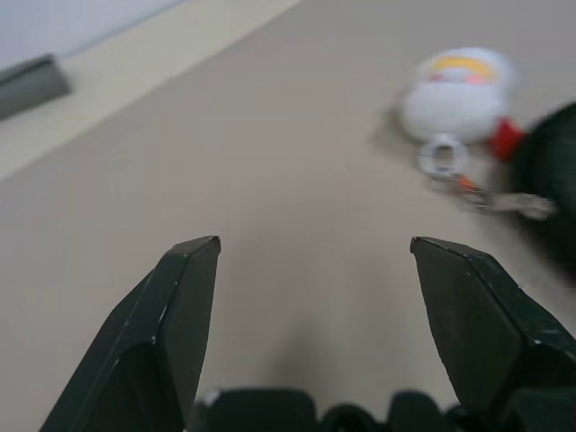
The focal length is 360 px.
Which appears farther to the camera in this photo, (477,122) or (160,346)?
(477,122)

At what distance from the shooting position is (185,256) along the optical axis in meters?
0.077

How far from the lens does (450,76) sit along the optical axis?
0.202m

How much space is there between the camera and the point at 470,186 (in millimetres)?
192

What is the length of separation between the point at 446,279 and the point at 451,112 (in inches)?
5.78

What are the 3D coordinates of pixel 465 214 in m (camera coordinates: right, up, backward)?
(0.091, 0.002, -0.182)

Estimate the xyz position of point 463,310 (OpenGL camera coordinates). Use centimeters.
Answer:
(3.7, -2.0, -7.4)

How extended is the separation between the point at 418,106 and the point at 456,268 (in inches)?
6.06

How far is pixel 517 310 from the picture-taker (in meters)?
0.064

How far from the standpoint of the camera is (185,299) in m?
0.071

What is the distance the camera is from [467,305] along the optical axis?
73mm

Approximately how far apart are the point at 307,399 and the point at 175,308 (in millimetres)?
28

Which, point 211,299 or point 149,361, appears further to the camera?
point 211,299

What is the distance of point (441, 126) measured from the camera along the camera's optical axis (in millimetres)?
201

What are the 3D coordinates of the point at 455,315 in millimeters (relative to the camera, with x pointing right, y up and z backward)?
(36, -21, -77)

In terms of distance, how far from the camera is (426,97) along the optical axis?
205 millimetres

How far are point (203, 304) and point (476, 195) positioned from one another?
16.3 cm

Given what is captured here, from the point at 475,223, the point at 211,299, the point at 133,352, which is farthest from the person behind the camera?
the point at 475,223

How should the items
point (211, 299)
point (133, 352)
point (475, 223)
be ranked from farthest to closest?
1. point (475, 223)
2. point (211, 299)
3. point (133, 352)

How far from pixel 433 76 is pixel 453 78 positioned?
0.012 metres

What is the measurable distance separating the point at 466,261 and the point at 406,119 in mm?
158

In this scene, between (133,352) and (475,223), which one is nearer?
(133,352)

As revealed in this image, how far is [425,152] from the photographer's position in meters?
0.207
